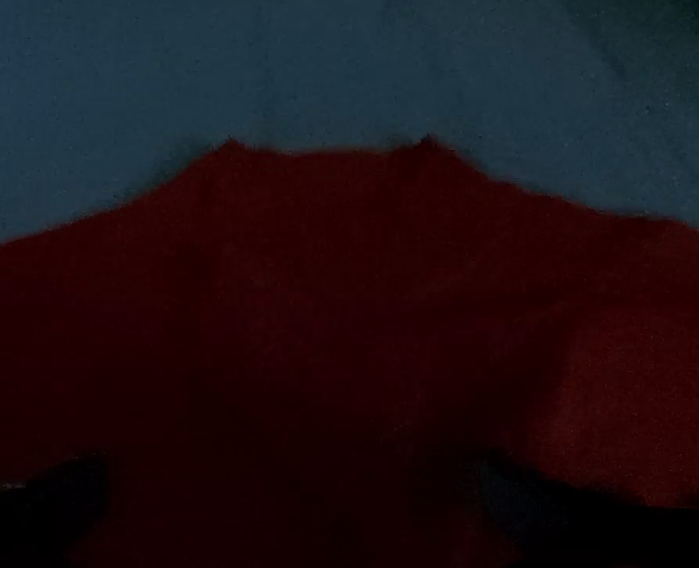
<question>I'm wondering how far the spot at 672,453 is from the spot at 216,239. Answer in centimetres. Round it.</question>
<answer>23 centimeters</answer>
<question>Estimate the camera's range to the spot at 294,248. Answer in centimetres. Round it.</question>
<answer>26 centimeters</answer>
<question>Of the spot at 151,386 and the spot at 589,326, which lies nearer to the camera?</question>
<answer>the spot at 151,386</answer>
